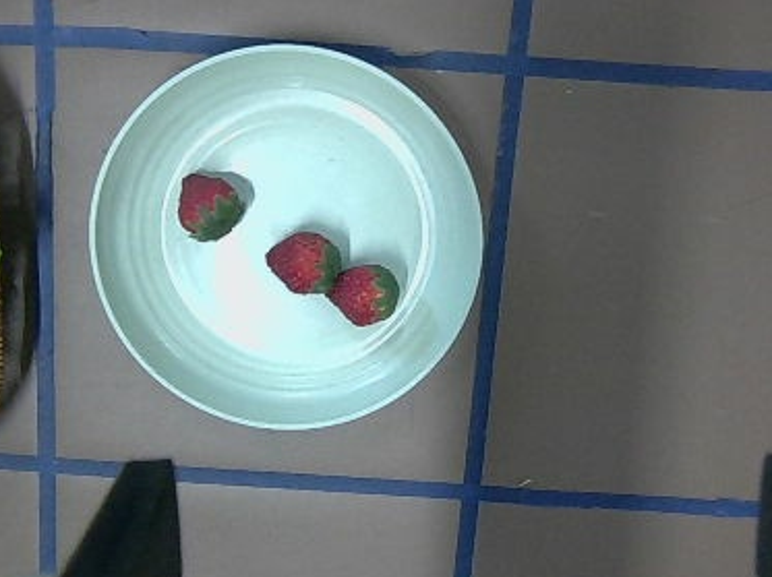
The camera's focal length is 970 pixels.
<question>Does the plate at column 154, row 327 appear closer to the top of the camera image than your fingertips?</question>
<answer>yes</answer>
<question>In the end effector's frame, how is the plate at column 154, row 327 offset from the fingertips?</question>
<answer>left by 0.145 m, down by 0.076 m, forward by 0.332 m</answer>
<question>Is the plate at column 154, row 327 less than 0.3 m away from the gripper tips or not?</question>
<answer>no</answer>
